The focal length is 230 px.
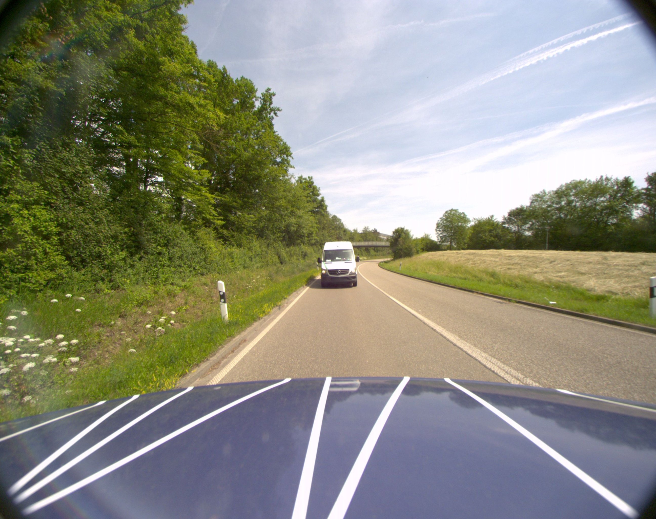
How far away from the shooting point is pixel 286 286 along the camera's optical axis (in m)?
11.4

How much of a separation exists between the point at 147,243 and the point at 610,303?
15085 millimetres

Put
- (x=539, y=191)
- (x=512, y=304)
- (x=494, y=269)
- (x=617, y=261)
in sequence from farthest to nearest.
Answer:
(x=539, y=191), (x=494, y=269), (x=617, y=261), (x=512, y=304)

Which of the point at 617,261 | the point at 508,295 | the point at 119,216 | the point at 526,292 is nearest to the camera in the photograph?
the point at 119,216

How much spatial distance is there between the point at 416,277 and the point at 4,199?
1861cm

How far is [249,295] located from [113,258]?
198 inches

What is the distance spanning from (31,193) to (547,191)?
5820 cm

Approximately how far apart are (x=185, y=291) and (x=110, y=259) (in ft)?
7.03

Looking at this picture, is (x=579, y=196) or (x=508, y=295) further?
(x=579, y=196)

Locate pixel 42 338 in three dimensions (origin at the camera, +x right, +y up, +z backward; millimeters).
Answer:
(-4646, -1237, -3731)

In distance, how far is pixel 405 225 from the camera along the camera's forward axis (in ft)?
196

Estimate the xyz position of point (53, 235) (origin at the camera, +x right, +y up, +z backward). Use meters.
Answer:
(-5.79, 0.55, -4.83)

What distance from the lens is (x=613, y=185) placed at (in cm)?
3317

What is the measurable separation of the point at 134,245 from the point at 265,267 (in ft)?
33.3

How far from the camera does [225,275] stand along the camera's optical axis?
1155cm

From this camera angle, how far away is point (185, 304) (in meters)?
7.04

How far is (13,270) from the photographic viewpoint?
4.32 meters

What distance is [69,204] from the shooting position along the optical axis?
17.7 feet

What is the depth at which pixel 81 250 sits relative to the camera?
5.51 m

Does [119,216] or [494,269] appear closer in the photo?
[119,216]

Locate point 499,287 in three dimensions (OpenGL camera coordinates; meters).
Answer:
(7.98, -1.19, -10.80)

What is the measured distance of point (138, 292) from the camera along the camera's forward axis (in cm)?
647

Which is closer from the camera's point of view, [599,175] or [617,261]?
[617,261]
